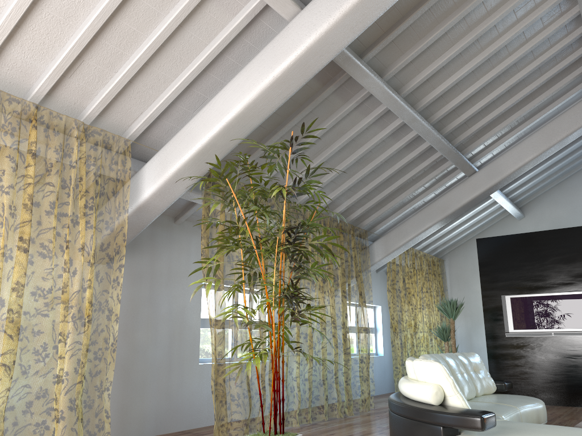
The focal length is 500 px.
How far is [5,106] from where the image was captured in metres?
9.40

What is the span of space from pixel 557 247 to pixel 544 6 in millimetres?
4045

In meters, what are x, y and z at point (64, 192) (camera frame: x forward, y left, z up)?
(9.48, 4.26, 0.49)

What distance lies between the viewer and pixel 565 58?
238 inches

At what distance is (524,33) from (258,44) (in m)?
3.03

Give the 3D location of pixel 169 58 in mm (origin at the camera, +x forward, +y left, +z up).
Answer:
(3902, 939, 1234)

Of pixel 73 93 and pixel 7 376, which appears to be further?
pixel 7 376

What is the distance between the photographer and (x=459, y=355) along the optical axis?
4949 millimetres

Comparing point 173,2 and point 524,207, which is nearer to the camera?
point 173,2

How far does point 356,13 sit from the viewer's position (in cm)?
347

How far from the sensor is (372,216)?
7.63m

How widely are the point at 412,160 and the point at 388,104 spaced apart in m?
1.84

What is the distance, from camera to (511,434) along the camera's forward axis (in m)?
2.85

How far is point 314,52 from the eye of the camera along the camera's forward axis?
3617 mm

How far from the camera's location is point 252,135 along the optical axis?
16.5 ft

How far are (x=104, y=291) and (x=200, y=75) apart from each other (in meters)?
6.03

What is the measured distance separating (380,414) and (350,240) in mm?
5413

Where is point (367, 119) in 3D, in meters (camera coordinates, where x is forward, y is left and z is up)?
(5.49, -0.83, 1.07)

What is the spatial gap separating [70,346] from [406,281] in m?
12.0

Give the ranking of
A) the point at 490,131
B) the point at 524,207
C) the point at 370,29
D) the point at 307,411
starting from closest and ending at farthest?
the point at 370,29 < the point at 490,131 < the point at 307,411 < the point at 524,207

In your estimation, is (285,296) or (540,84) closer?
(285,296)

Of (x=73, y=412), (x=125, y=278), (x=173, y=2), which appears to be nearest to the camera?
(x=173, y=2)

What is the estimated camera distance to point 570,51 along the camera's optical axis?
19.5 ft
